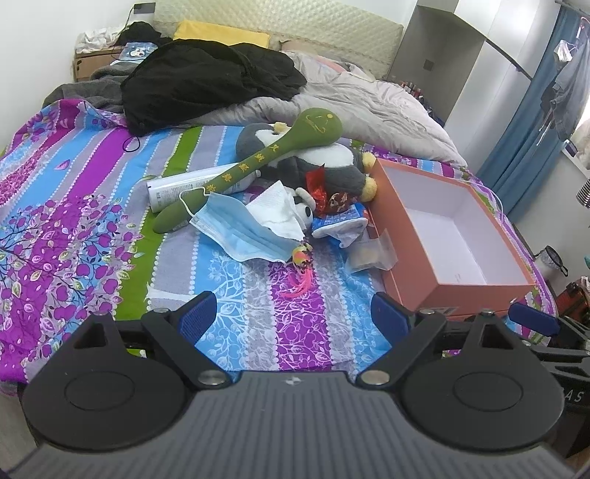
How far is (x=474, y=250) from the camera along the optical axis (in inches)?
23.59

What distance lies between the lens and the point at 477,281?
1.771 ft

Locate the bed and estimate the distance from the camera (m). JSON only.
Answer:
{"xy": [92, 177], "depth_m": 0.474}

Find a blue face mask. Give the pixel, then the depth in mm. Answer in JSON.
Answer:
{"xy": [236, 228], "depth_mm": 460}

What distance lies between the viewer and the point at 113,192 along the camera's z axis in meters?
0.456

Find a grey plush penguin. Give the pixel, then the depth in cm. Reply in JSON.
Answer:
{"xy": [332, 162], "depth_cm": 55.1}

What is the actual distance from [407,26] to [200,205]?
2183 mm

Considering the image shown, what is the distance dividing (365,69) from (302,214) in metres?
1.885

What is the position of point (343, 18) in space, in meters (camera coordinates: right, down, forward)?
(0.353, -1.543, 1.530)

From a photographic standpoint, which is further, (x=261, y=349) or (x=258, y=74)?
(x=258, y=74)

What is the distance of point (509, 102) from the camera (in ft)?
5.339

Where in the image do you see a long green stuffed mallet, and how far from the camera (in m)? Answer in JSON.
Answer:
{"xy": [258, 158], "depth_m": 0.509}

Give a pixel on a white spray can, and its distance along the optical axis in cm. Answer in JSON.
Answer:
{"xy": [192, 186], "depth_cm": 47.5}

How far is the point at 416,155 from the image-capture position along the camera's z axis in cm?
88.4

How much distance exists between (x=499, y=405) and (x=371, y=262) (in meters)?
0.435

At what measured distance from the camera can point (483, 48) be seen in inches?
50.98

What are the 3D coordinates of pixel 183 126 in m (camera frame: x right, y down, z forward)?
(-0.298, -0.284, 0.661)

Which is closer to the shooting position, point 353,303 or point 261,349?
point 261,349

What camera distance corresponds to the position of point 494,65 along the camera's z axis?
138.9cm

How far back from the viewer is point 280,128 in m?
0.567

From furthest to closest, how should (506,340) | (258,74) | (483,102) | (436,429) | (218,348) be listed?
1. (483,102)
2. (258,74)
3. (218,348)
4. (506,340)
5. (436,429)

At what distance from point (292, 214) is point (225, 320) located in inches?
7.90

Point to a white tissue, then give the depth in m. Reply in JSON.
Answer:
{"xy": [277, 210], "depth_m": 0.470}
